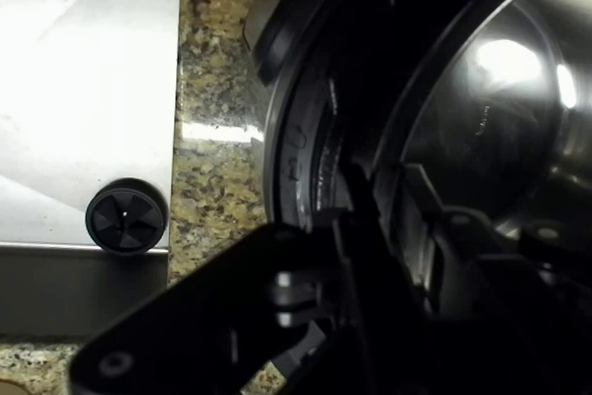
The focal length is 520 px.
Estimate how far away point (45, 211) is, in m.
0.575
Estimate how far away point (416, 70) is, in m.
0.167
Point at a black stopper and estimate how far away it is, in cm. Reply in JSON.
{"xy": [127, 216], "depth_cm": 56.3}
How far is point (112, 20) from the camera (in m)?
0.511
